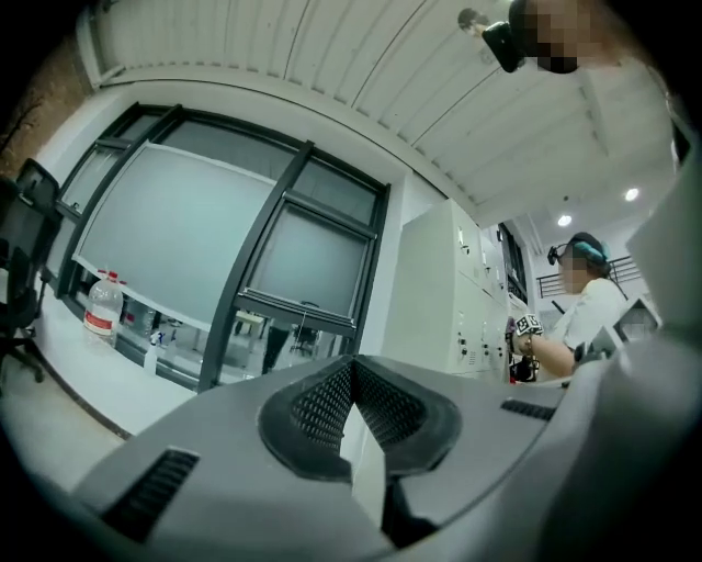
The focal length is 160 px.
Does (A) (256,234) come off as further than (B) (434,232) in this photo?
Yes

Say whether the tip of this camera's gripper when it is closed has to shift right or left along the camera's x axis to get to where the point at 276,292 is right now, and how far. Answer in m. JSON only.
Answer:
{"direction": "left", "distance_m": 0.521}

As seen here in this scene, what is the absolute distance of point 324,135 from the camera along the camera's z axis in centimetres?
125.7

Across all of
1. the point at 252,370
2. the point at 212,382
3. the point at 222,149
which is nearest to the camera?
the point at 212,382

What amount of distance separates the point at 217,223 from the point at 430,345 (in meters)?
1.49

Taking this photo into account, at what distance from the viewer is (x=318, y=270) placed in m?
1.25

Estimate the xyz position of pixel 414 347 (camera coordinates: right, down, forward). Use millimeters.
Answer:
(297, 323, 717)

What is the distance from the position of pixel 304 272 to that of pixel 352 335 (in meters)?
0.59

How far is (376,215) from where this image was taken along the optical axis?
161.3 cm

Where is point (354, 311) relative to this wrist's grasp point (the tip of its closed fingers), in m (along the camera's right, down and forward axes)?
(0.022, 0.194, 1.130)

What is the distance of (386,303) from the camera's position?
1.04 meters

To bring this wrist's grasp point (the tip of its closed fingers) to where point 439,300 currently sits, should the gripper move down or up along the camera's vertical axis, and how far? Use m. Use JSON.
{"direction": "down", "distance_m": 0.043}

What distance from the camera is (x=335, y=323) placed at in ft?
3.79

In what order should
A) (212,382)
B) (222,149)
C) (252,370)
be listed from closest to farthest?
(212,382)
(252,370)
(222,149)

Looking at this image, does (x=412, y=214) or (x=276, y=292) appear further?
(x=412, y=214)

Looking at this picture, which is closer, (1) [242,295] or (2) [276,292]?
(1) [242,295]

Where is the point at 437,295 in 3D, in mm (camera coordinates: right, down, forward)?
(395, 79, 706)

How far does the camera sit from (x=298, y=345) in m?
1.11

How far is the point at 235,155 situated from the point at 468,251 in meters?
2.00

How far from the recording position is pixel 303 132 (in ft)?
4.07

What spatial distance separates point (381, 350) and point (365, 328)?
26.6 centimetres

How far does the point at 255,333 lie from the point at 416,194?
5.844 feet

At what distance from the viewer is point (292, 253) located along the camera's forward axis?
3.887 feet

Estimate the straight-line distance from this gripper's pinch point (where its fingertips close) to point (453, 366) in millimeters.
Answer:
669

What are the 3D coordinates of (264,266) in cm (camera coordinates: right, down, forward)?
(-60.3, -8.8, 108.2)

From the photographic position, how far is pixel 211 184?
3.148 ft

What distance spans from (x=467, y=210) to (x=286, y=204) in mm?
2173
